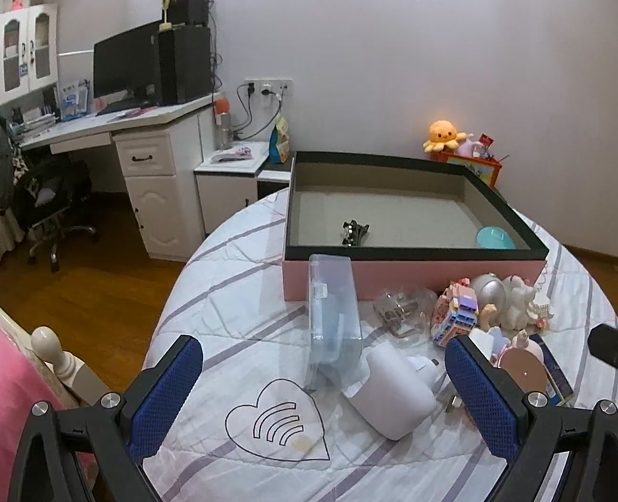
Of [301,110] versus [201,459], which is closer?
[201,459]

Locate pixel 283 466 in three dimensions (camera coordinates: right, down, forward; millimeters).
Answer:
(-17, 132, 145)

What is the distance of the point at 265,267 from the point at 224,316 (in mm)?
72

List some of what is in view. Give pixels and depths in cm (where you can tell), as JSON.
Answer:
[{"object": "pink box", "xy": [414, 273], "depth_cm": 24.7}, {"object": "clear plastic case", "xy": [333, 316]}, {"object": "white charger", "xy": [395, 392], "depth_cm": 15.3}, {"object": "black hair clip", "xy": [355, 231], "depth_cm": 32.9}, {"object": "round bed", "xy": [281, 487], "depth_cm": 13.4}]

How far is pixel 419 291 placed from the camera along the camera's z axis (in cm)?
25.4

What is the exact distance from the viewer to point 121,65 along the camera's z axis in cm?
111.5

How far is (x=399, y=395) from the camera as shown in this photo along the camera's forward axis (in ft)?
0.497

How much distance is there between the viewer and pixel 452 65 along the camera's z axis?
1.092 metres

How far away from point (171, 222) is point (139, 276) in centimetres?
33.8

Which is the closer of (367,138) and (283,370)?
(283,370)

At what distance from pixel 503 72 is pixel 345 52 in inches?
32.21

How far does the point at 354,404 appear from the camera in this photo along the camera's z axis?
17.3cm

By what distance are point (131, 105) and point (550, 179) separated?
7.914 ft

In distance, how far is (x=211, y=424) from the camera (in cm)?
16.6

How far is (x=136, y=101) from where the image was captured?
3.999 feet

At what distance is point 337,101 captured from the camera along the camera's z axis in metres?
1.314

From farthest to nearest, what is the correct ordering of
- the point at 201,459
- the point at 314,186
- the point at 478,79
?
the point at 478,79 → the point at 314,186 → the point at 201,459

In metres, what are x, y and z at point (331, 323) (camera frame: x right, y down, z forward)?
(0.013, 0.044, 0.174)
